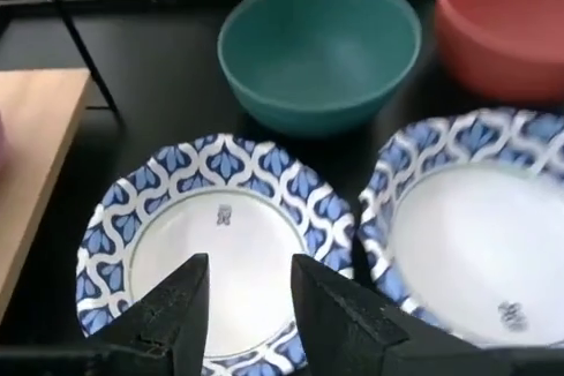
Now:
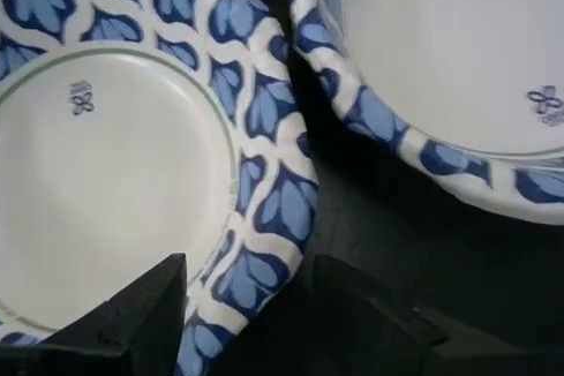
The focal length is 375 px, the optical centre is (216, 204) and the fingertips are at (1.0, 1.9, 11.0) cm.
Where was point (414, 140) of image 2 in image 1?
[410, 304]
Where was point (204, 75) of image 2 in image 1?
[302, 229]
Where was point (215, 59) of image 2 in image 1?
[312, 223]
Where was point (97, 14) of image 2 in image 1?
[253, 176]
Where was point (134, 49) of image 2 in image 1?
[265, 199]
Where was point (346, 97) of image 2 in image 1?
[379, 269]
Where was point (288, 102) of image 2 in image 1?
[347, 261]
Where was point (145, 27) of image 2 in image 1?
[277, 192]
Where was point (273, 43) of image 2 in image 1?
[347, 228]
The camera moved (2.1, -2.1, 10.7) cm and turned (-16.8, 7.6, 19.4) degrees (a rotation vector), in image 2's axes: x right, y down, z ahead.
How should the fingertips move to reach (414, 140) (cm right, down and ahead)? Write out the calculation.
Same point in image 1: (410, 304)
Lens distortion: small
Corrected for the turn = (410, 304) rotated by (16.8, -7.6, -19.4) degrees = (352, 134)
Disparity in x = 352 − 414 = -62 px
Pixels from centre = 352 − 216 = 136 px
Depth = (focal length × move right − pixels from centre × move ahead) ÷ disparity = (375 × 2.1 − 136 × 10.7) ÷ (-62) = (787.5 − 1455.2) ÷ (-62) = -667.7 ÷ (-62) = 10.8 cm
Right of the camera = (x − centre x) × depth ÷ focal length = (414 − 216) × 10.8 ÷ 375 = 5.7 cm
Down from the camera = (y − centre y) × depth ÷ focal length = (140 − 204) × 10.8 ÷ 375 = -1.8 cm
Offset = (right, down, depth) − fingertips = (5.7, -1.8, 10.8) − (1.0, 1.9, 11.0) = (4.7, -3.7, -0.2) cm
If I closed now, would that point be between the fingertips? no
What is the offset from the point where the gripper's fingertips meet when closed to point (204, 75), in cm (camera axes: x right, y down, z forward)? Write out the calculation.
Same point in image 1: (302, 229)
Lens distortion: small
Corrected for the turn = (302, 229) rotated by (16.8, -7.6, -19.4) degrees = (238, 98)
Disparity in x = 238 − 204 = 34 px
Pixels from centre = 238 − 216 = 22 px
Depth = (focal length × move right − pixels from centre × move ahead) ÷ disparity = (375 × 2.1 − 22 × 10.7) ÷ 34 = (787.5 − 235.4) ÷ 34 = 552.1 ÷ 34 = 16.2 cm
Right of the camera = (x − centre x) × depth ÷ focal length = (204 − 216) × 16.2 ÷ 375 = -0.5 cm
Down from the camera = (y − centre y) × depth ÷ focal length = (75 − 204) × 16.2 ÷ 375 = -5.6 cm
Offset = (right, down, depth) − fingertips = (-0.5, -5.6, 16.2) − (1.0, 1.9, 11.0) = (-1.5, -7.5, 5.2) cm
If I closed now, would that point be between the fingertips? no
